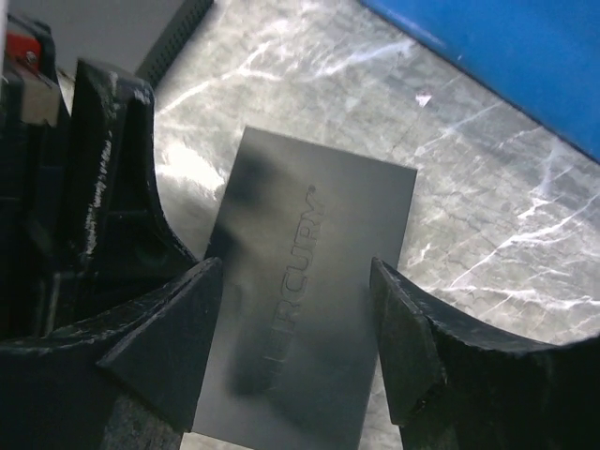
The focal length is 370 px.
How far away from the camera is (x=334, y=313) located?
187 mm

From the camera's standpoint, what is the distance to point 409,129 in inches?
9.25

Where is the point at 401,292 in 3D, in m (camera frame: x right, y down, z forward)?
(0.027, 0.020, 0.106)

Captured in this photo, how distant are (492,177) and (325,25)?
0.489 feet

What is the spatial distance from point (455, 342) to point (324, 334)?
0.12 meters

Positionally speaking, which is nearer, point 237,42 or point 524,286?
point 524,286

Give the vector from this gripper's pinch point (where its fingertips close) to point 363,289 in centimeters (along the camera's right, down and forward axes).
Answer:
(3.4, 1.6, 4.1)

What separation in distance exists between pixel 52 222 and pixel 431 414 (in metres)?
0.11

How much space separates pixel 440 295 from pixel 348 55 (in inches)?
6.49

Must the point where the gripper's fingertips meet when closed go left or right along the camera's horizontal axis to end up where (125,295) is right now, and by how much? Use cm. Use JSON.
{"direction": "left", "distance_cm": 5.9}

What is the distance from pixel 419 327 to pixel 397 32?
0.750ft

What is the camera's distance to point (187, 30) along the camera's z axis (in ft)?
0.78

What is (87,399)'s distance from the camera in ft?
0.20

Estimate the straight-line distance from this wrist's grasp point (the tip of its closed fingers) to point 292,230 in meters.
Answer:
0.05

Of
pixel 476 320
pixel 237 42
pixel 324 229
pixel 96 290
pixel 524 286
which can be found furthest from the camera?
pixel 237 42

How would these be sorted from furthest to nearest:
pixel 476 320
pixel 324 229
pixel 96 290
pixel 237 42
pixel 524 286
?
1. pixel 237 42
2. pixel 524 286
3. pixel 324 229
4. pixel 96 290
5. pixel 476 320

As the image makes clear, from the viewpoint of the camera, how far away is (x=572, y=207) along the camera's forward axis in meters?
0.23

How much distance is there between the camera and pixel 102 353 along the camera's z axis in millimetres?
65

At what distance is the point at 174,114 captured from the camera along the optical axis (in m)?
0.23

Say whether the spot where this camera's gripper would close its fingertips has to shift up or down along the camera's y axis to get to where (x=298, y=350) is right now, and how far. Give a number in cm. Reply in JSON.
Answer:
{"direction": "down", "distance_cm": 4.5}

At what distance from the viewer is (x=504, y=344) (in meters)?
0.07

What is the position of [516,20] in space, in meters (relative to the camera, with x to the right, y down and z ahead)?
(0.104, -0.101, 0.181)

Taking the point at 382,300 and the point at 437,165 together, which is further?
the point at 437,165

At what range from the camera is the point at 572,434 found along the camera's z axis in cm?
4.1

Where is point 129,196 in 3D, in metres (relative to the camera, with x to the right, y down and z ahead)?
(-0.051, -0.008, 0.105)

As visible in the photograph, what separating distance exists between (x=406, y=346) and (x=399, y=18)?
0.22 meters
